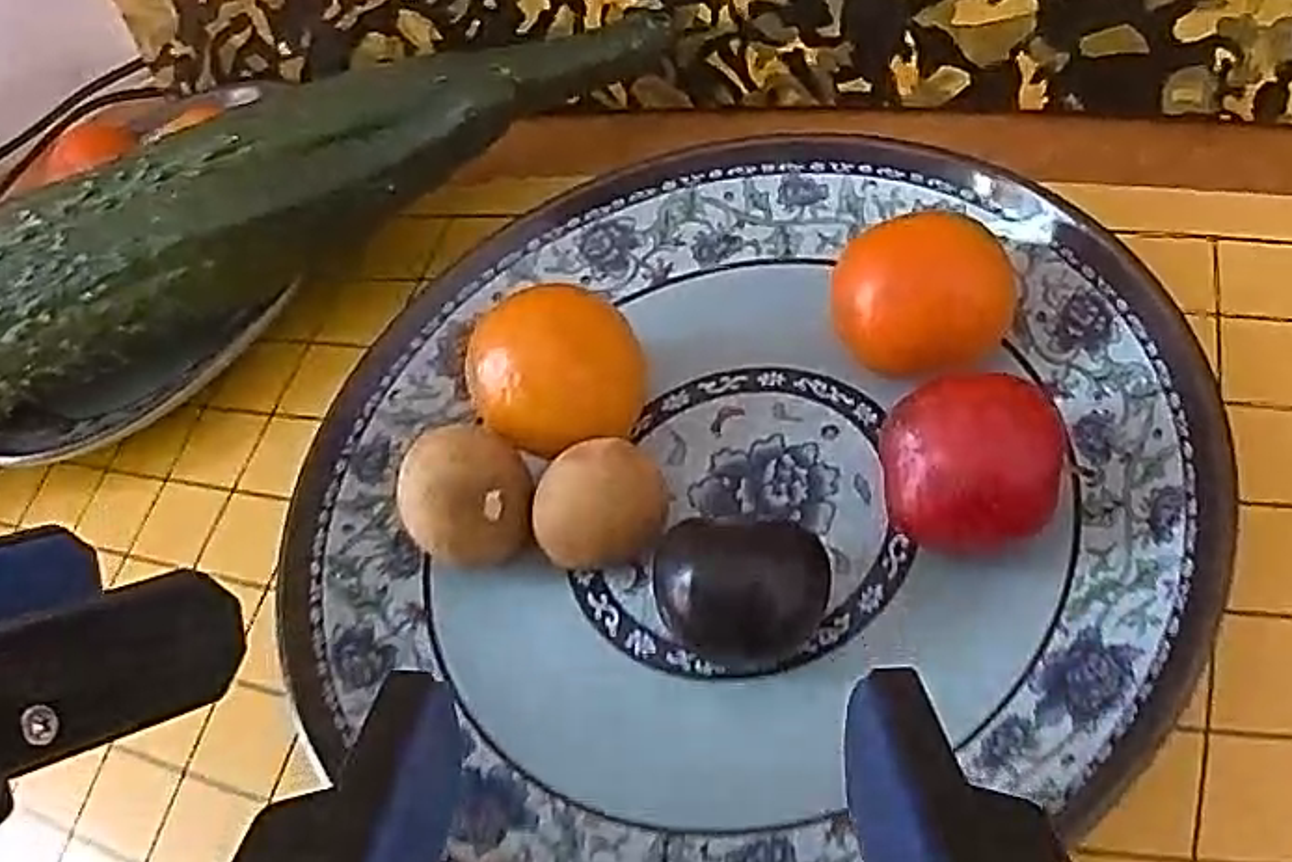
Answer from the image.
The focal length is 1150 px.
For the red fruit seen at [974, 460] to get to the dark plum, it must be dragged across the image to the left.
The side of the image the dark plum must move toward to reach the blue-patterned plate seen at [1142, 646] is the right.
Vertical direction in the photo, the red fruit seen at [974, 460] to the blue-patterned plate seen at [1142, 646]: down.
